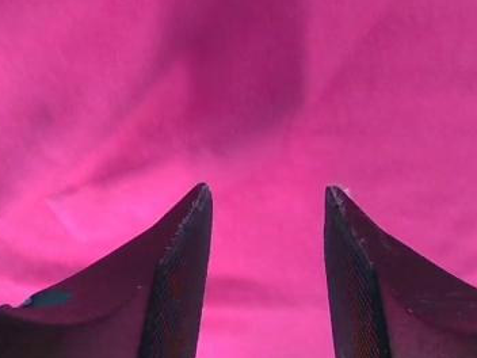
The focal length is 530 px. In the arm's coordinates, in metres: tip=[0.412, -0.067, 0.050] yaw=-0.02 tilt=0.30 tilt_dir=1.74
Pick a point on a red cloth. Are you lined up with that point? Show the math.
Red cloth: pixel (103, 4)
Spot straight below the gripper: (273, 135)
Gap right in the image ~ -0.050 m
Gap up in the image ~ 0.045 m
Image right, in the arm's axes = (cos(yaw), sin(yaw)) = (cos(-0.02), sin(-0.02)) = (1.000, -0.020)
Image up, in the arm's axes = (-sin(yaw), cos(yaw)) = (0.020, 1.000)
Move = gap right * image right + gap up * image up = -0.050 * (1.000, -0.020) + 0.045 * (0.020, 1.000) = (-0.049, 0.046) m
Goal = tip + move = (0.412, -0.067) + (-0.049, 0.046) = (0.363, -0.021) m
Distance to move = sqrt((-0.049)**2 + 0.046**2) = 0.067 m
Lined up (within 0.02 m)? 0.067 >= 0.02, so no
